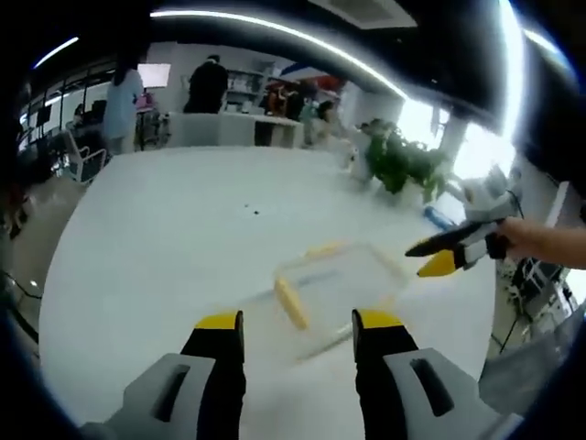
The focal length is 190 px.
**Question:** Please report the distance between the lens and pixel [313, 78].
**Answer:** 158.7 inches

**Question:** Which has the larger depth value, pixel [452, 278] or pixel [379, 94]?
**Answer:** Pixel [379, 94]

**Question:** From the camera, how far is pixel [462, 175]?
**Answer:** 121.5 inches

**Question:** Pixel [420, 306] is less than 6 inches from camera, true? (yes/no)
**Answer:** No

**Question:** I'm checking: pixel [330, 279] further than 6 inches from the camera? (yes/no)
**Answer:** Yes

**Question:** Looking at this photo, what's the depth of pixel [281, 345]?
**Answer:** 7.9 inches

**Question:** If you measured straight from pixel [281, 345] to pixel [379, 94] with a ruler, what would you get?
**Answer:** 237.9 inches

